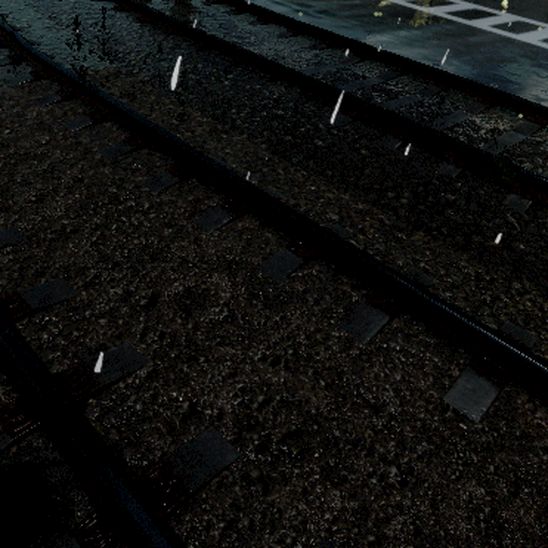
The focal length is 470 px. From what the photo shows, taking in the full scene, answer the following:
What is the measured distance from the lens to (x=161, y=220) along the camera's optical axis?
405 cm

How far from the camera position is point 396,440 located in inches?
101

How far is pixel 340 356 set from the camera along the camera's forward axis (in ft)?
9.82

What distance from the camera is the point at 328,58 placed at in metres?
7.76

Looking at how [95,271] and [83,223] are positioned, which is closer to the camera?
[95,271]

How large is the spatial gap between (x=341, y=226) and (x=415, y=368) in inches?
62.0

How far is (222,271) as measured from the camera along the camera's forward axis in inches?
141

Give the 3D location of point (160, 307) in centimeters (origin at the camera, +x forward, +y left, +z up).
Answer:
(328, 74, -22)

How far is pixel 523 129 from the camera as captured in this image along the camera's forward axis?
5.90m

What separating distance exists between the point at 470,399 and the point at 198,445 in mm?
1558

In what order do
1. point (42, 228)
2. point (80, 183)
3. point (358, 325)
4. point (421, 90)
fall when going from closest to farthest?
point (358, 325) → point (42, 228) → point (80, 183) → point (421, 90)

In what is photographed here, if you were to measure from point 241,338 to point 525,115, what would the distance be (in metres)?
5.46

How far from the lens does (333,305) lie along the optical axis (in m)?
3.33

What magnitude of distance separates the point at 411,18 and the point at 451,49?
262 centimetres

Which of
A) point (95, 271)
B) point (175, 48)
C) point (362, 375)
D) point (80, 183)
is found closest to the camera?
point (362, 375)

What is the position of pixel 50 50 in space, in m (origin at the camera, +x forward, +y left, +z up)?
(7.19, 3.25, 3.31)

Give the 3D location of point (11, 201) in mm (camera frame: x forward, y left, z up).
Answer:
(4183, 2171, 620)

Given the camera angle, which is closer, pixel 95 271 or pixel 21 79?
pixel 95 271

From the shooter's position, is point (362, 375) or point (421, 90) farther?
point (421, 90)

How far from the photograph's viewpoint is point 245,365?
2932 mm

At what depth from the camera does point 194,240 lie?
3.86m

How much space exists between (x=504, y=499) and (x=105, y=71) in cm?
696

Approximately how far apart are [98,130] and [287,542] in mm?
4567
